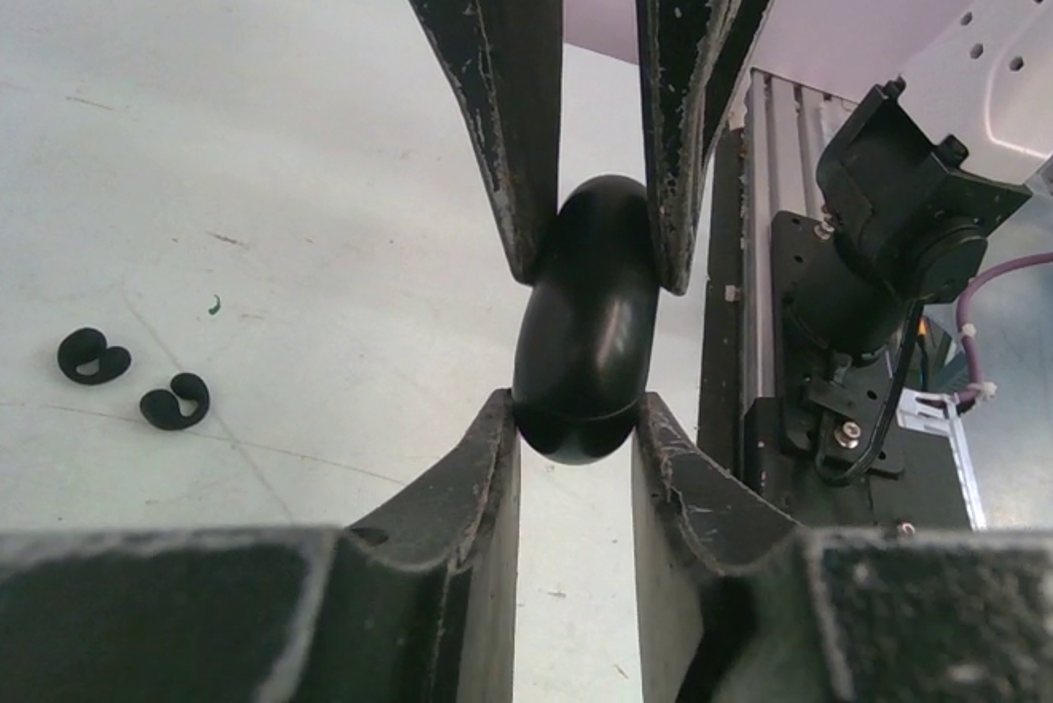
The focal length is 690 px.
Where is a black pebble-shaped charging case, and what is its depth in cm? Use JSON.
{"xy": [595, 303], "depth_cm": 12.5}
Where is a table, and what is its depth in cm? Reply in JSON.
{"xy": [155, 128], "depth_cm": 40.3}
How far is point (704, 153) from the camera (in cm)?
13.6
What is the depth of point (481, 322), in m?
0.371
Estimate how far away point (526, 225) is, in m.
0.129
